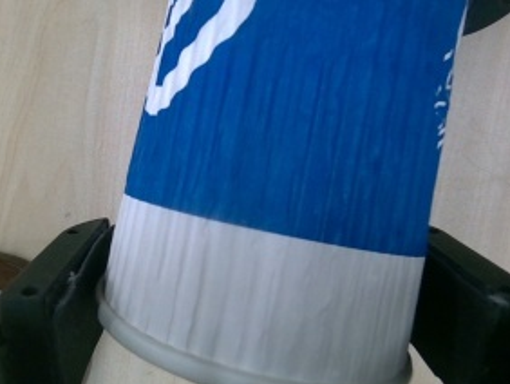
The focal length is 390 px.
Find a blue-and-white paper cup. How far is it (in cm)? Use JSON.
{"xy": [261, 285], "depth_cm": 5.9}
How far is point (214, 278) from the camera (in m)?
0.061
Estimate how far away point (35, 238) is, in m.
0.206
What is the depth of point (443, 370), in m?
0.077
